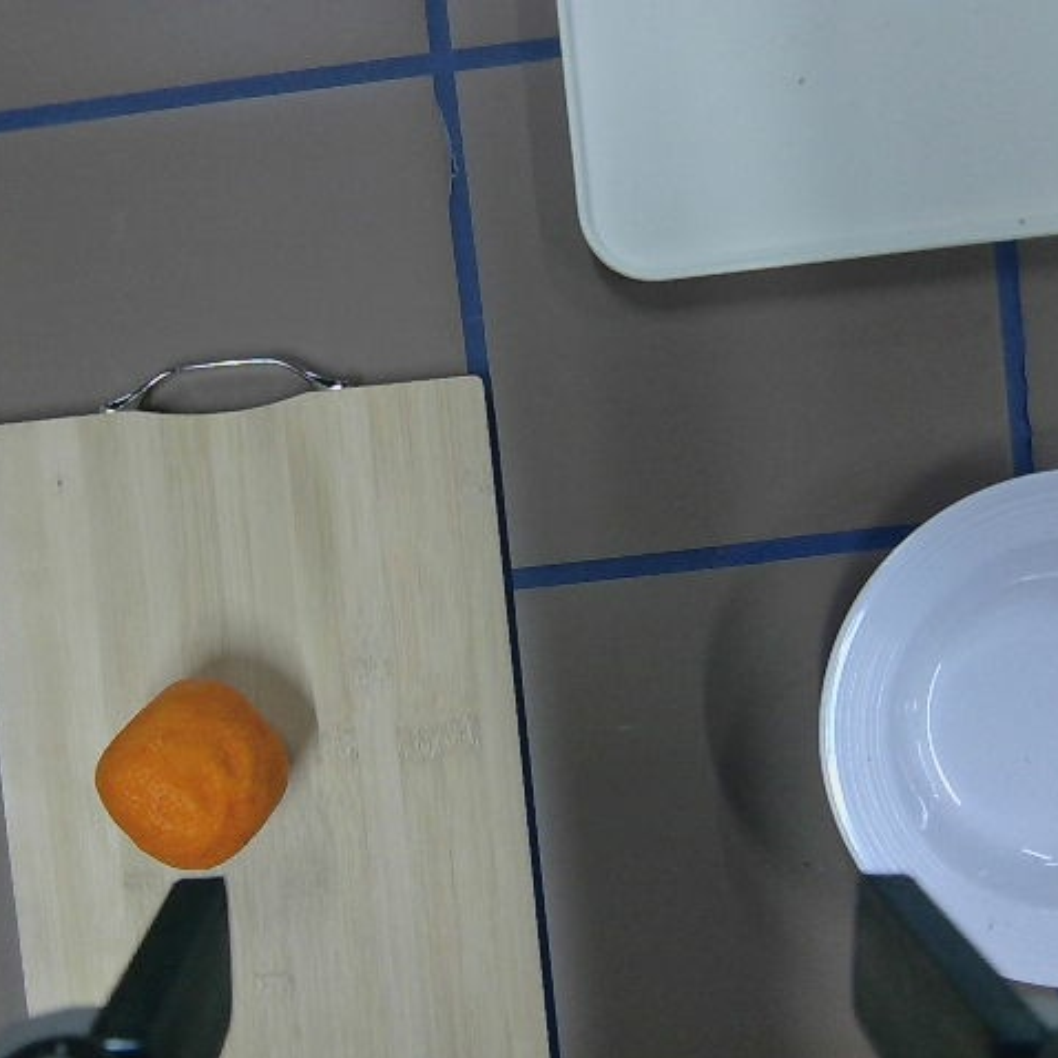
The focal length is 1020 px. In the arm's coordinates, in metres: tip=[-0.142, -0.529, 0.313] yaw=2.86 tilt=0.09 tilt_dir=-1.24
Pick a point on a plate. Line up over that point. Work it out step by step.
Plate: at (990, 673)
Going straight down, the gripper lands at: (516, 636)
Error right in the picture: about 0.214 m
Error up in the picture: about -0.018 m
Picture right, in the arm's axes = (cos(yaw), sin(yaw)) = (cos(2.86), sin(2.86)) = (-0.961, 0.278)
Picture up, in the arm's axes = (-sin(yaw), cos(yaw)) = (-0.278, -0.961)
Move = error right * picture right + error up * picture up = 0.214 * (-0.961, 0.278) + (-0.018) * (-0.278, -0.961) = (-0.201, 0.077) m
Goal = tip + move = (-0.142, -0.529) + (-0.201, 0.077) = (-0.343, -0.452) m
Distance to move = sqrt((-0.201)^2 + 0.077^2) = 0.215 m
Lined up before the move (within 0.02 m)? 0.215 >= 0.02, so no
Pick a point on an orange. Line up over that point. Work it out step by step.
Orange: at (193, 775)
Going straight down, the gripper lands at: (516, 636)
Error right in the picture: about -0.130 m
Error up in the picture: about -0.047 m
Picture right, in the arm's axes = (cos(yaw), sin(yaw)) = (cos(2.86), sin(2.86)) = (-0.961, 0.278)
Picture up, in the arm's axes = (-sin(yaw), cos(yaw)) = (-0.278, -0.961)
Move = error right * picture right + error up * picture up = -0.130 * (-0.961, 0.278) + (-0.047) * (-0.278, -0.961) = (0.138, 0.009) m
Goal = tip + move = (-0.142, -0.529) + (0.138, 0.009) = (-0.004, -0.520) m
Distance to move = sqrt(0.138^2 + 0.009^2) = 0.138 m
Lined up before the move (within 0.02 m)? 0.138 >= 0.02, so no
